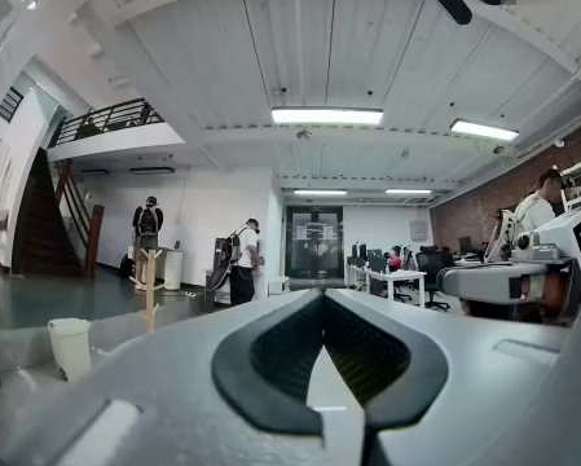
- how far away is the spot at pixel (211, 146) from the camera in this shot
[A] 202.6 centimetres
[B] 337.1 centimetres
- B
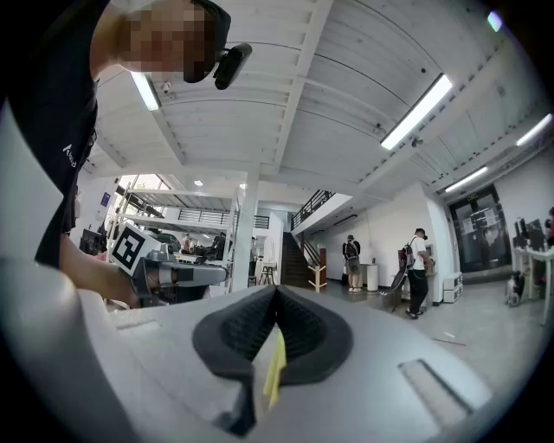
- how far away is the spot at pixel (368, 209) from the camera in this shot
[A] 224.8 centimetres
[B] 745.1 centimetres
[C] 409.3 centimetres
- C
